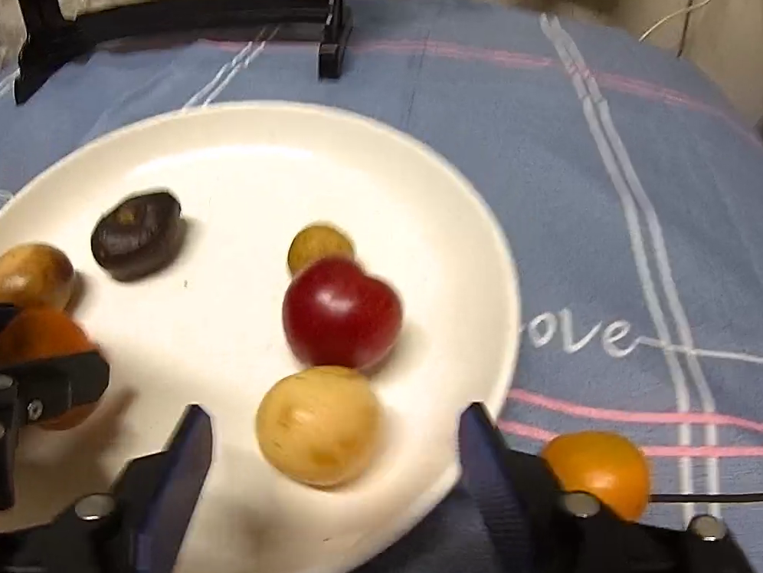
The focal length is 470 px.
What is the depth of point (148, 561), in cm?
6.6
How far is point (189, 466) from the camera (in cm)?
9.6
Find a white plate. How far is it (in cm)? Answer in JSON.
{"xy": [230, 161], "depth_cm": 25.3}
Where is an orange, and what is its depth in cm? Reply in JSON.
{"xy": [38, 337], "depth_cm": 14.6}
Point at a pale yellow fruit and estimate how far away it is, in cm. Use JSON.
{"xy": [319, 426], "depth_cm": 13.0}
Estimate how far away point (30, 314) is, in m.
0.15
